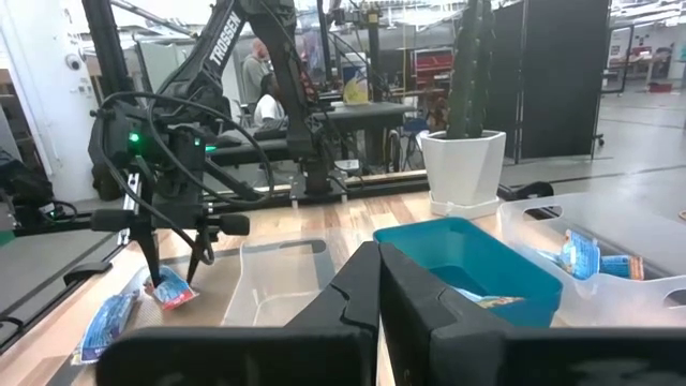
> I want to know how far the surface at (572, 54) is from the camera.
134.6 inches
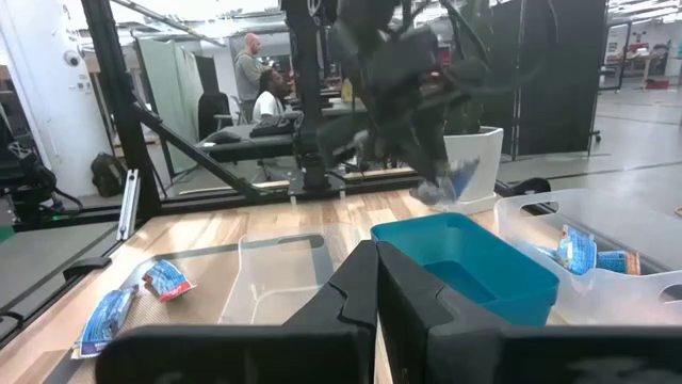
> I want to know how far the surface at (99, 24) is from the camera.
25.0 inches
